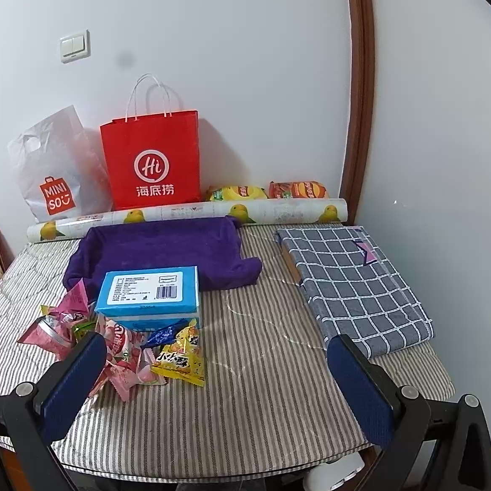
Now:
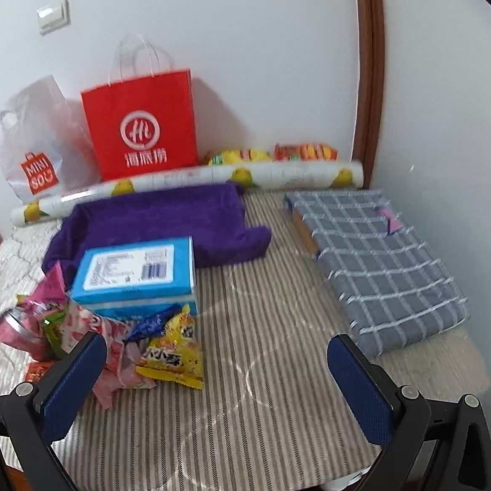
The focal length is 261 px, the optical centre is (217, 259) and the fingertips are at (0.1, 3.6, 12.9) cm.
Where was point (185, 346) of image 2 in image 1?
[191, 351]
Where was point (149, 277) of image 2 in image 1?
[163, 296]
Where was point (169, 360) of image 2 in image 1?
[179, 362]
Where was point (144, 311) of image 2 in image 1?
[157, 324]
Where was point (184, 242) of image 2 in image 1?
[191, 270]
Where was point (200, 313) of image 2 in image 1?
[202, 327]
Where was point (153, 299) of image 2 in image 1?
[165, 315]
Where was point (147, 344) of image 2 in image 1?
[160, 350]
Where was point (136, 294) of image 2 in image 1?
[151, 310]
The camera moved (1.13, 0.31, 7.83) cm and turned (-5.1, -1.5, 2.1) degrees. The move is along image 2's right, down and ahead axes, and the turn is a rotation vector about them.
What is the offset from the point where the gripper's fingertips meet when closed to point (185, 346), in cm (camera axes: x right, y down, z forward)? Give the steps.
Match in image 1: (191, 351)
Lens distortion: too large to triangulate
Estimated depth ≈ 24.4 cm
Right of the camera ≈ -3.1 cm
Down from the camera ≈ 8.4 cm
Offset = (right, down, depth) − fingertips = (-3.1, 8.4, 24.4) − (0.1, 3.6, 12.9) = (-3.2, 4.8, 11.5) cm
Would closing now pinch that exact spot? no
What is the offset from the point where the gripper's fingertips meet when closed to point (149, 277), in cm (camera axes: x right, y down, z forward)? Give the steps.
Match in image 1: (163, 296)
Lens distortion: small
Without the rotation = (163, 296) rotated by (5.1, 1.5, -2.1) degrees = (171, 274)
Disparity in x = 171 − 149 = 22 px
Pixels from centre = 171 − 217 = -46 px
Depth = (focal length × move right − pixels from centre × move ahead) ÷ disparity = (261 × 1.13 − (-46) × 7.83) ÷ 22 = (294.93 − (-360.18)) ÷ 22 = 655.11 ÷ 22 = 29.8 cm
Right of the camera = (x − centre x) × depth ÷ focal length = (149 − 217) × 29.8 ÷ 261 = -7.8 cm
Down from the camera = (y − centre y) × depth ÷ focal length = (277 − 259) × 29.8 ÷ 261 = 2.1 cm
Offset = (right, down, depth) − fingertips = (-7.8, 2.1, 29.8) − (0.1, 3.6, 12.9) = (-7.9, -1.5, 16.9) cm
Would closing now pinch that exact spot? no
